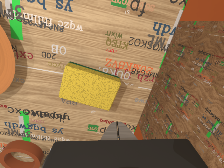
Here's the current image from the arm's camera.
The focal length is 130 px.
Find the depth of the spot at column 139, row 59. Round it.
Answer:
about 10 inches
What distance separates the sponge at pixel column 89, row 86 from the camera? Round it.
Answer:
about 9 inches
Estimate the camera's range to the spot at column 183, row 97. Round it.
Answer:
about 21 inches
